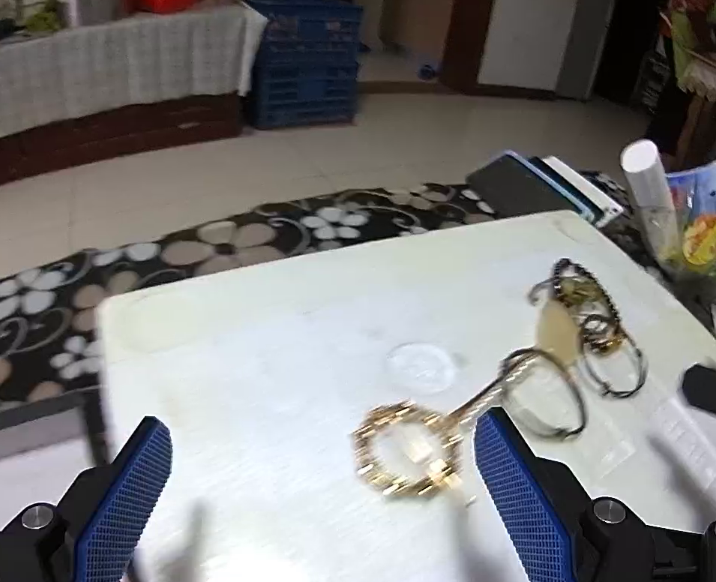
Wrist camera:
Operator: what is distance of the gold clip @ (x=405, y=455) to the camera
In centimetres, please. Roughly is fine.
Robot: 16 cm.
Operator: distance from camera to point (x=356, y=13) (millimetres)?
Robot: 1549 mm.
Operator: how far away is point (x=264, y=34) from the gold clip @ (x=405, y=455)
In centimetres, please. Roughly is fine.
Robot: 162 cm.
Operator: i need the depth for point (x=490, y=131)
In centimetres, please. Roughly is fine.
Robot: 208 cm.
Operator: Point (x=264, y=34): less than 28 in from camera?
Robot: No.
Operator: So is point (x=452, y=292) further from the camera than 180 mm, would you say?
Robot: Yes.
